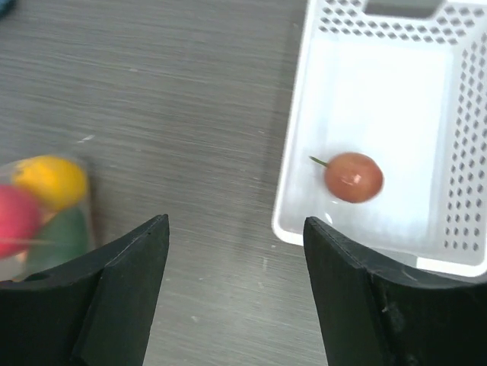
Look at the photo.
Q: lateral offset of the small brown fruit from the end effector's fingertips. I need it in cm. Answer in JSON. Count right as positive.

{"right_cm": 12.8}

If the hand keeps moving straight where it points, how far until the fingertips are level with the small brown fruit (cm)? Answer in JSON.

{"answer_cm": 13.7}

